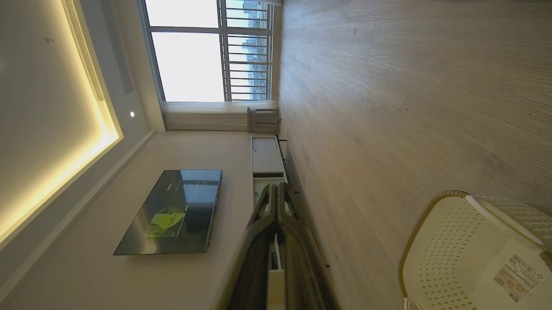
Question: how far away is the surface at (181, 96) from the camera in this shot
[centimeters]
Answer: Around 433.9 cm.

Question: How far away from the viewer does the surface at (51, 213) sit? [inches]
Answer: I'd say 82.1 in.

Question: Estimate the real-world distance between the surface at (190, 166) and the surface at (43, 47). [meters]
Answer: The distance is about 2.177 m.

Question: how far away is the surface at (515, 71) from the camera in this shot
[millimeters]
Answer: Close to 377 mm.

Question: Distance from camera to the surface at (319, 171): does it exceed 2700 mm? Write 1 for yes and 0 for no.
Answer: 0

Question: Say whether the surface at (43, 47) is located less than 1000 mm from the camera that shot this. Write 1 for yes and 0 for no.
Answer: 0

